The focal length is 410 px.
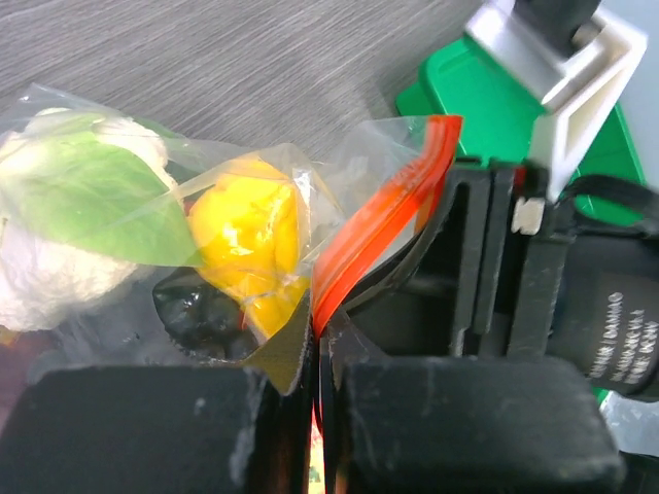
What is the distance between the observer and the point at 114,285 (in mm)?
231

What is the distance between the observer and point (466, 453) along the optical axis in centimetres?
3.0

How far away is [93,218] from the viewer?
0.218m

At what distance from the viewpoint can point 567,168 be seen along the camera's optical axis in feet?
0.401

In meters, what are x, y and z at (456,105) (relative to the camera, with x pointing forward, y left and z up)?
(0.402, -0.126, 0.143)

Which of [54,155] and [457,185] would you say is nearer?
[457,185]

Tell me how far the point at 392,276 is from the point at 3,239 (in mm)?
199

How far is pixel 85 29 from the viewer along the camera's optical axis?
0.251 m

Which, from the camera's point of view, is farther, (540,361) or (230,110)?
(230,110)

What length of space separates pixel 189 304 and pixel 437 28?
347mm

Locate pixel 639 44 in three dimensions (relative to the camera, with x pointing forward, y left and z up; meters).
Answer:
(0.107, -0.082, 0.054)

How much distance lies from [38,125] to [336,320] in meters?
0.224

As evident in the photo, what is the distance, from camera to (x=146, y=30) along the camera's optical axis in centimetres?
26.8

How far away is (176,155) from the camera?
0.868 feet

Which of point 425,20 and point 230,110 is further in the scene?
point 425,20

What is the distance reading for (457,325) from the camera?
125 millimetres

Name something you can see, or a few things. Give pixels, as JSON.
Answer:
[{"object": "zip-top bag", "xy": [350, 170]}]

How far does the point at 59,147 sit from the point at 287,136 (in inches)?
5.99
